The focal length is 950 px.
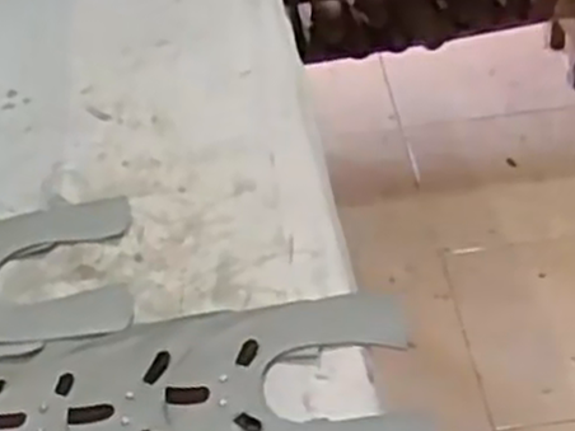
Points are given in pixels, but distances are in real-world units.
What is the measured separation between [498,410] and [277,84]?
0.826 meters

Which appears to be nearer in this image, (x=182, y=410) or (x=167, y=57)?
(x=182, y=410)

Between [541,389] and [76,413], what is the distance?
1.070 metres

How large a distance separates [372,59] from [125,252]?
1288 mm

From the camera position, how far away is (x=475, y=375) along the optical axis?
1.534m

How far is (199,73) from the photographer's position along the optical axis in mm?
903

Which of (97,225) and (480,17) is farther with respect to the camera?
(480,17)

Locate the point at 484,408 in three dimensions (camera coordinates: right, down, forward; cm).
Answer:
(31.1, 30.6, 149.1)

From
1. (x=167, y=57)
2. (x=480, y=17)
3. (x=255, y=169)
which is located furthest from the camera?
(x=480, y=17)

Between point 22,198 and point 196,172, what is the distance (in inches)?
5.72

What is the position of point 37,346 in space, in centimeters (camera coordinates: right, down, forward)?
(-17.3, 9.1, 65.5)

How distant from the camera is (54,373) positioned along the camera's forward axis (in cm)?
63.0

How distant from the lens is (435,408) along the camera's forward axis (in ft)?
4.921

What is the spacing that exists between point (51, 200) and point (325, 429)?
330mm

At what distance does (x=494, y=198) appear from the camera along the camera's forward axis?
186.6 centimetres

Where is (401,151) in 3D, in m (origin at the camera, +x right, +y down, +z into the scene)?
(0.246, -0.137, 2.053)

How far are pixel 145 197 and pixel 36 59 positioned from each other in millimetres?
247

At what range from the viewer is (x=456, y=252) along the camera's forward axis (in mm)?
1752

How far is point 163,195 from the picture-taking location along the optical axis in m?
0.773

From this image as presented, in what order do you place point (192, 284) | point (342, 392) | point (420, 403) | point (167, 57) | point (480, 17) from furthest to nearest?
1. point (480, 17)
2. point (420, 403)
3. point (167, 57)
4. point (192, 284)
5. point (342, 392)

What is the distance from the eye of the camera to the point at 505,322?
5.343ft

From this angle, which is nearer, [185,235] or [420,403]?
[185,235]

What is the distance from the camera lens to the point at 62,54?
3.028ft
